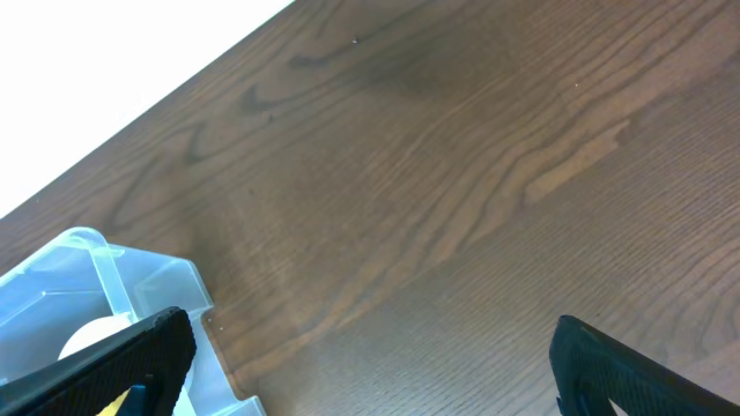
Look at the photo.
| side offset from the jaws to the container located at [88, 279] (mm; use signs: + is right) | -271 |
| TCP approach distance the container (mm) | 225 |
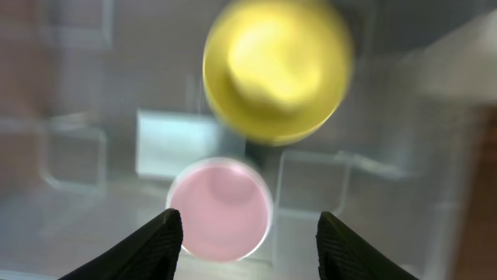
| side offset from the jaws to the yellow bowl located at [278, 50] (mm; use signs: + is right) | 29 |
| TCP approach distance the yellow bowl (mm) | 182 |
